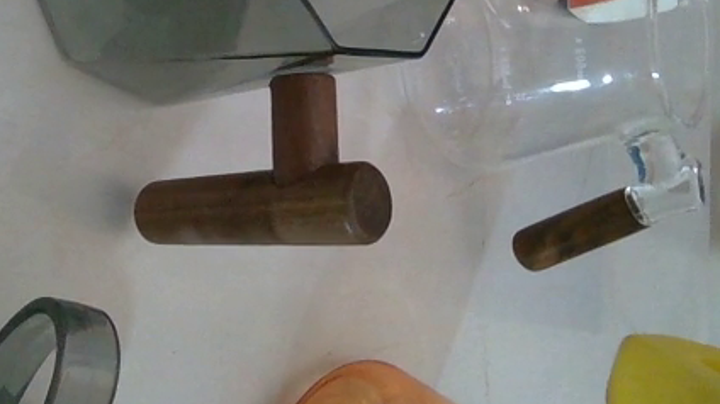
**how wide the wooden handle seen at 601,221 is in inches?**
0.8 inches

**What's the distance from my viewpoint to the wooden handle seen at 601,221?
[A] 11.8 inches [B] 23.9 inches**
[A]

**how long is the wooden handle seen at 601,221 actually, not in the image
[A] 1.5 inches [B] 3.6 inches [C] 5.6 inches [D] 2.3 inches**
[D]

